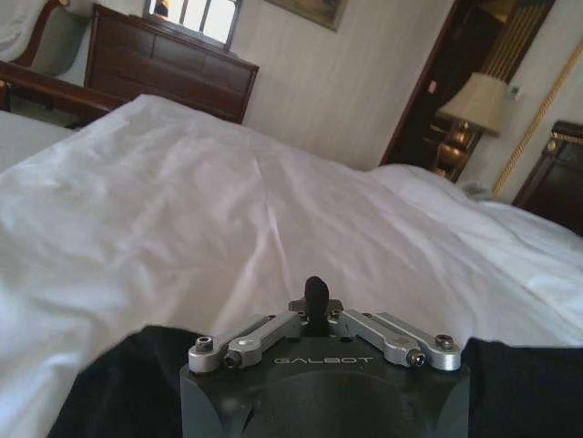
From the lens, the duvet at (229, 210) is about 0.63m away.
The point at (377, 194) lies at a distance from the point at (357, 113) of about 2.61m.
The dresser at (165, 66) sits 2.62m from the camera.
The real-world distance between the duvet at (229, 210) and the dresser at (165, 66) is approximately 2.43m.
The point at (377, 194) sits 1.18m from the camera.
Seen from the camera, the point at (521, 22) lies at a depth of 2.48m.
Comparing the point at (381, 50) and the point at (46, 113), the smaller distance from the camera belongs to the point at (46, 113).
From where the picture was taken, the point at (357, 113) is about 3.57m away.
